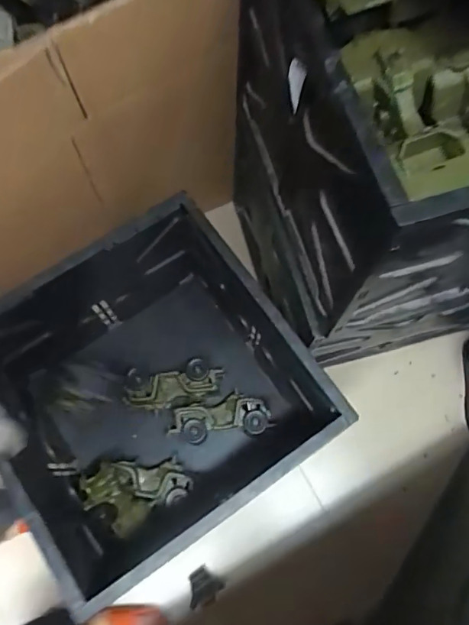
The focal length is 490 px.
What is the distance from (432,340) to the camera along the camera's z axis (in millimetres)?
1033

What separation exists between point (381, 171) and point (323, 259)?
0.748 ft

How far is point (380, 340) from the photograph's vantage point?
2.838 feet

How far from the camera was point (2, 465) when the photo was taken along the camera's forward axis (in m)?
0.624

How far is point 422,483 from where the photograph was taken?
0.936 m

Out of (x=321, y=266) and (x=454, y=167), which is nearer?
(x=454, y=167)

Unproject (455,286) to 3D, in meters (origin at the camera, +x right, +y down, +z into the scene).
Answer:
(0.298, -0.035, 0.656)

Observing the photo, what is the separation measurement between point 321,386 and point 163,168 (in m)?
0.466

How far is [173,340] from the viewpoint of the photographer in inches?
39.90

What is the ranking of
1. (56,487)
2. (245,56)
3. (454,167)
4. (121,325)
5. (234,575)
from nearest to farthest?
(454,167)
(245,56)
(56,487)
(234,575)
(121,325)

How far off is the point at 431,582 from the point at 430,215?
0.671 meters

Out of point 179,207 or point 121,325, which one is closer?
point 179,207

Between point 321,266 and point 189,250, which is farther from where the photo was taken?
point 189,250

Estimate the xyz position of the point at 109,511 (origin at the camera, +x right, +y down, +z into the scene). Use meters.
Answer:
(-0.196, 0.313, 0.766)

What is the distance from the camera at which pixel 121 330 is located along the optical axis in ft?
3.355

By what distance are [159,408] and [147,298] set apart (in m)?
0.234

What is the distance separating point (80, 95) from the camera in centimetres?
62.7

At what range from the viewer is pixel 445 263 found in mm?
538

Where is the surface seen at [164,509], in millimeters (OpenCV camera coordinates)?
(-123, 348, 862)

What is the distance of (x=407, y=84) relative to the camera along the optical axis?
0.424 m

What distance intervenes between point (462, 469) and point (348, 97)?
795 mm

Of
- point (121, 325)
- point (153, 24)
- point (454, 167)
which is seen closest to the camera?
point (454, 167)

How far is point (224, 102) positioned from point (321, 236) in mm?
282
